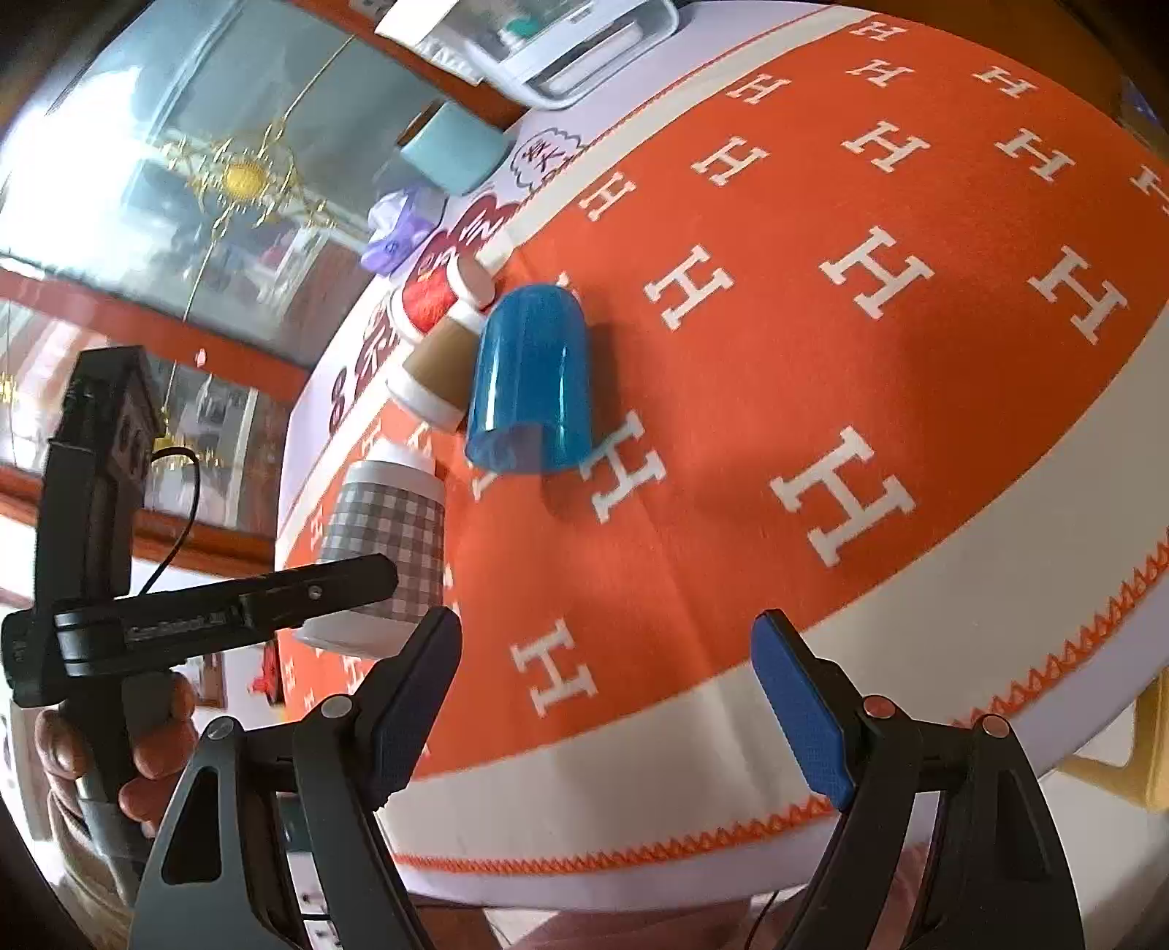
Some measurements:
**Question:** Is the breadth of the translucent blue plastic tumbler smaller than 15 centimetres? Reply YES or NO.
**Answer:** YES.

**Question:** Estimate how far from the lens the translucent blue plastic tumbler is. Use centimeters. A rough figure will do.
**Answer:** 23 centimetres.

